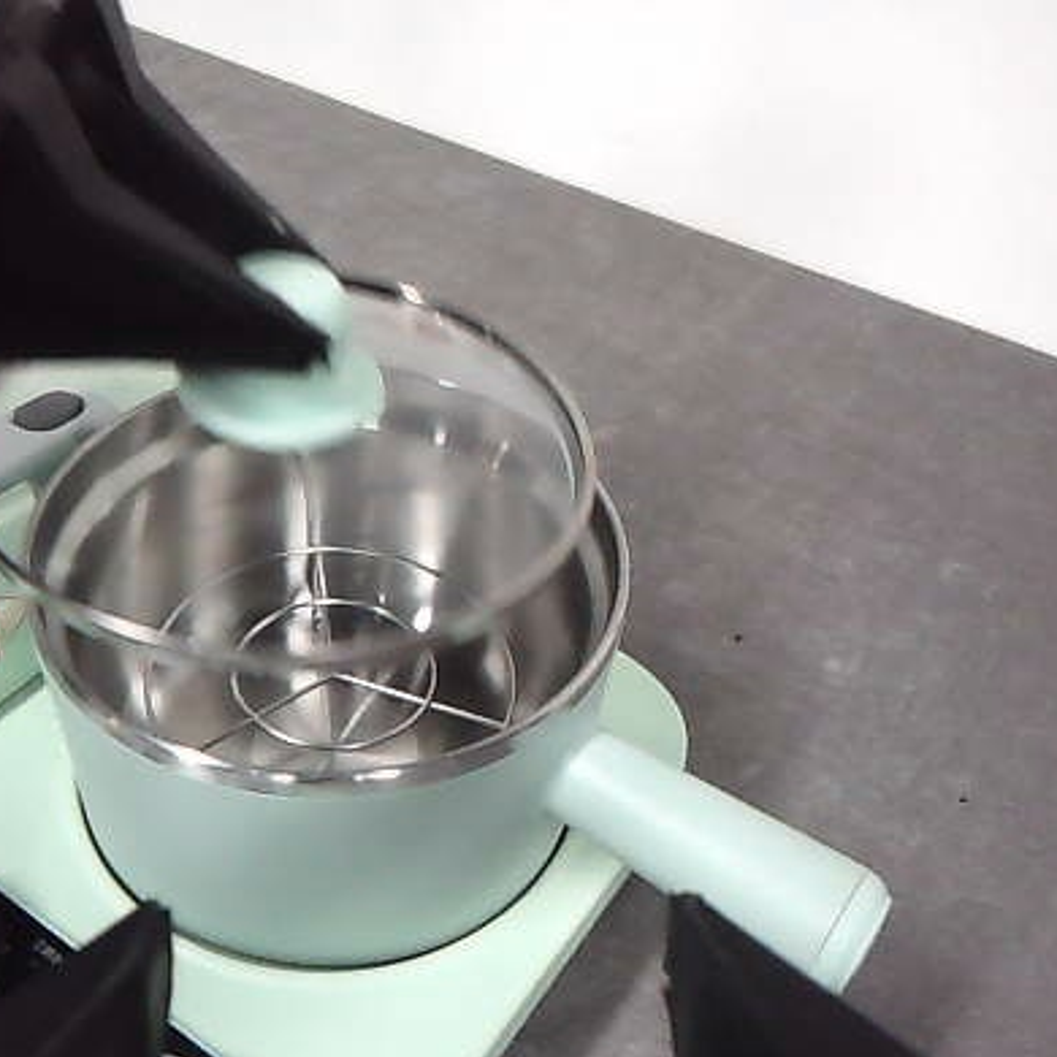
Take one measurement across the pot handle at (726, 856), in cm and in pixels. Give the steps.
Physical span ≈ 8.0 cm
Edges: (567, 763), (871, 942)
Span in the image = sqrt((871 - 567)^2 + (942 - 763)^2) = 353 px
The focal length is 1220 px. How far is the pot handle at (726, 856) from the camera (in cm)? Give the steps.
Depth = focal length * physical span / span in the image = 1220 * 8.0 / 353 = 27.6 cm
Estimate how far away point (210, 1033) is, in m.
0.316
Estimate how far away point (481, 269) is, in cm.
68.5
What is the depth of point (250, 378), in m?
0.282
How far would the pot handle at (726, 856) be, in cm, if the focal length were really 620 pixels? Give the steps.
Depth = focal length * physical span / span in the image = 620 * 8.0 / 353 = 14.1 cm
